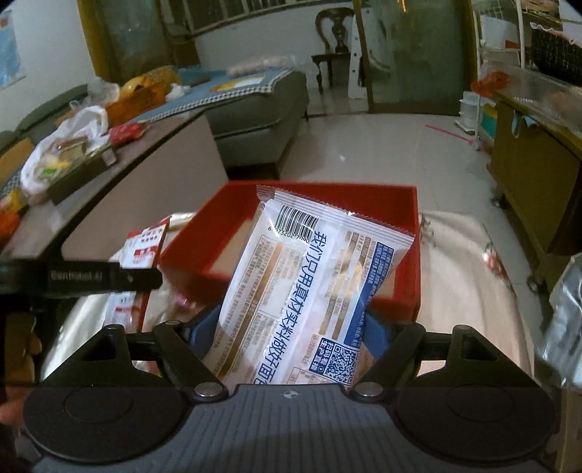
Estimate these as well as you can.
Q: Does the larger white-and-blue snack packet at pixel (309, 291) sit beyond the 200 millimeters mark from the camera?
A: No.
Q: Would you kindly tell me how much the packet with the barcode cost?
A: I can't tell its price from the photo.
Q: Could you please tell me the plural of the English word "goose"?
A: Geese
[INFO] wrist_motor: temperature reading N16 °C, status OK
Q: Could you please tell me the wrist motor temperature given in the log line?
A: N16 °C
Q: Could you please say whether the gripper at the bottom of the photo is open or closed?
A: The gripper is closed around a packet.
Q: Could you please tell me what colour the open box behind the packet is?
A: The open box is red.
